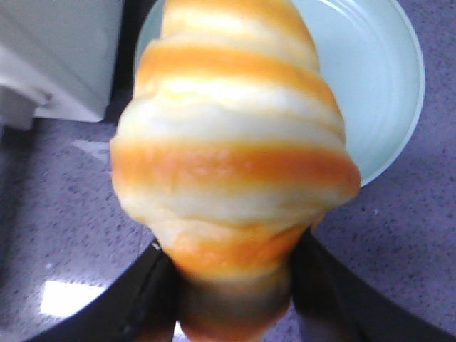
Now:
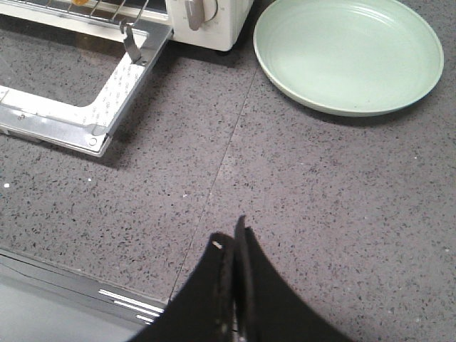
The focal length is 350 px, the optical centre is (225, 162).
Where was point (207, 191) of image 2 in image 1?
out of view
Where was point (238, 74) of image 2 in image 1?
hidden
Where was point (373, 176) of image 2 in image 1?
hidden
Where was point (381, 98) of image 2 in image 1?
hidden
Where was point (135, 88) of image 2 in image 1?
out of view
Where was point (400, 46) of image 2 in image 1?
[358, 41]
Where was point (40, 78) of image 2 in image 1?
out of view
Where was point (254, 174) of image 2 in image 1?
hidden
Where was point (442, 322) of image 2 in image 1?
out of view
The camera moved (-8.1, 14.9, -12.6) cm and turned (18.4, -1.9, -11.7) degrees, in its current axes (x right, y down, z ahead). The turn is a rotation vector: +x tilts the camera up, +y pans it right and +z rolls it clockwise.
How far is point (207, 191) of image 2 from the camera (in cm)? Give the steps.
In image 1: out of view, so can't triangulate
Estimated depth ≈ 31.3 cm
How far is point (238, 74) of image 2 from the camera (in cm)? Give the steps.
In image 1: hidden, so can't triangulate
Estimated depth ≈ 38.9 cm
